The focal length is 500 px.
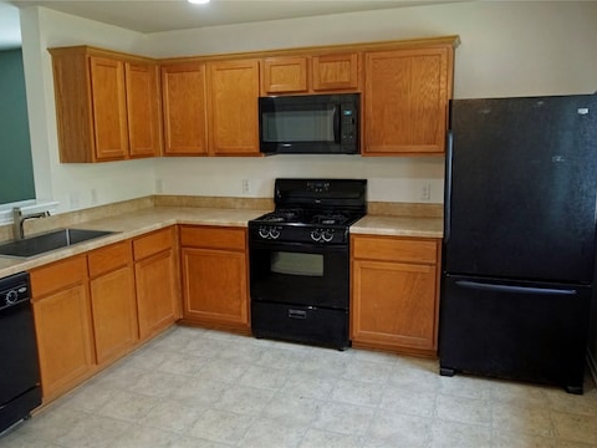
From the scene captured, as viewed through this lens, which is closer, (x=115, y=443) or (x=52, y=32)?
(x=115, y=443)

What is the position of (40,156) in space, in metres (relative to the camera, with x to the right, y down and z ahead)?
(-1.78, -0.47, 3.34)

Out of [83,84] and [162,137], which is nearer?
[83,84]

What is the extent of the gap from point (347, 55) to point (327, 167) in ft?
2.84

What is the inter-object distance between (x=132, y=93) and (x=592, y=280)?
325 cm

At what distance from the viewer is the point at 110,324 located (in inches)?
124

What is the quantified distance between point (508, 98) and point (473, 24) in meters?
0.94

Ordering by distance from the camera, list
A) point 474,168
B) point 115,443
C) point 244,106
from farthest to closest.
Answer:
point 244,106 > point 474,168 > point 115,443

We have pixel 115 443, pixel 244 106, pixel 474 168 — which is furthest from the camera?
pixel 244 106

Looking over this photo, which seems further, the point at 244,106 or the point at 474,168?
the point at 244,106

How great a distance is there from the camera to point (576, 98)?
107 inches

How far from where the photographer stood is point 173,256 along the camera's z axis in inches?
149

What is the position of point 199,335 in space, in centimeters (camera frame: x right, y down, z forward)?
(-76, 86, 380)

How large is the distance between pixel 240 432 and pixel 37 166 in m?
2.27

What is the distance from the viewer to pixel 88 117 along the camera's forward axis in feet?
10.7

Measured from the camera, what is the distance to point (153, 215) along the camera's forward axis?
389 centimetres

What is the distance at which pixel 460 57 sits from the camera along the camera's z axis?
3496 mm

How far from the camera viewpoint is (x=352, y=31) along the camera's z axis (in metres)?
3.69

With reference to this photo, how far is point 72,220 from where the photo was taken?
354 centimetres

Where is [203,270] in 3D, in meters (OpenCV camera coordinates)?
(-0.73, 0.36, 3.78)

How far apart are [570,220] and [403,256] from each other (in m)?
0.96

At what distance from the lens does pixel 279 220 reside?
3.56 m

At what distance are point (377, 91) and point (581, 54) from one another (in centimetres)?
130
